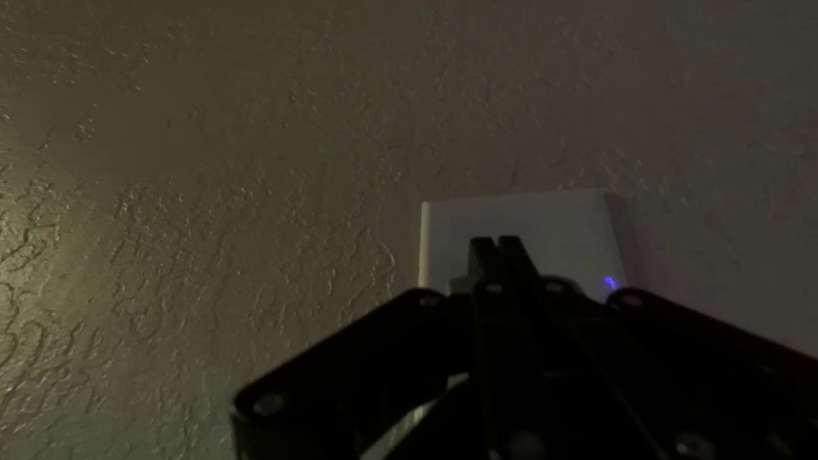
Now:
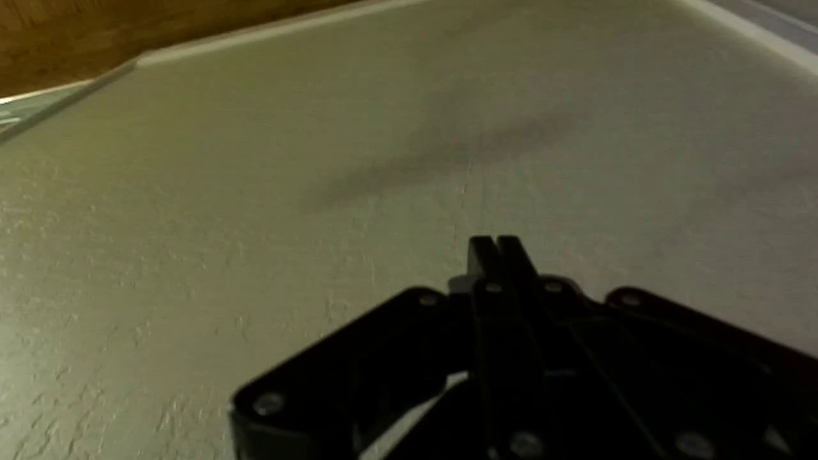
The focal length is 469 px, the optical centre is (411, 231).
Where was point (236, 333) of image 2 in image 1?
[191, 126]
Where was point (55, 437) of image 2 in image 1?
[7, 231]
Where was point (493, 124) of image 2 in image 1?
out of view
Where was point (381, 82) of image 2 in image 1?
out of view
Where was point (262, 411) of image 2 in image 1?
on the gripper
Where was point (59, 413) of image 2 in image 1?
[7, 208]
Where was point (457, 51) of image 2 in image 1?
out of view
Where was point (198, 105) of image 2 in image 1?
out of view
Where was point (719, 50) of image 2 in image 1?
out of view
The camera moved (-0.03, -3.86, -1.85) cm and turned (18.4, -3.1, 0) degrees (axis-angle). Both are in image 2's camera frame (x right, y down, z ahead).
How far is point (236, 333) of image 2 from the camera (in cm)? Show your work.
Match in image 1: (191, 126)
Lens distortion: small
Without the rotation = (191, 126) rotated by (-18.4, 3.1, 0) degrees = (225, 279)
Disparity in y = 279 - 333 = -54 px
Pixels from centre = 279 - 231 = 48 px
Depth = (focal length * move down - pixels from centre * move ahead) / disparity = (469 * (-3.86) - 48 * (-1.85)) / (-54) = (-1810.34 - (-88.8)) / (-54) = -1721.54 / (-54) = 31.9 cm
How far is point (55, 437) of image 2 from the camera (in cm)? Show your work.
Match in image 1: (7, 231)
Lens distortion: small
Without the rotation = (7, 231) rotated by (-18.4, 3.1, 0) degrees = (30, 383)
Disparity in y = 383 - 437 = -54 px
Pixels from centre = 383 - 231 = 152 px
Depth = (focal length * move down - pixels from centre * move ahead) / disparity = (469 * (-3.86) - 152 * (-1.85)) / (-54) = (-1810.34 - (-281.2)) / (-54) = -1529.14 / (-54) = 28.3 cm
